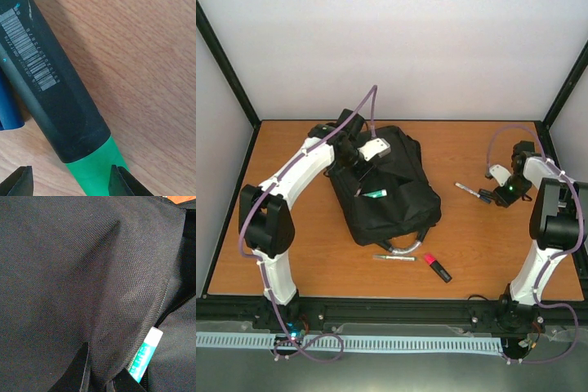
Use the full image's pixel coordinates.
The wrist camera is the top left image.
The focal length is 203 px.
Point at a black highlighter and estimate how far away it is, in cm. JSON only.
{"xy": [97, 175], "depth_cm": 9.6}
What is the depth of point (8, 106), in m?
0.090
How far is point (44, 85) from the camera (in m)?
0.083
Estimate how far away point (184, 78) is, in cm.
10.0
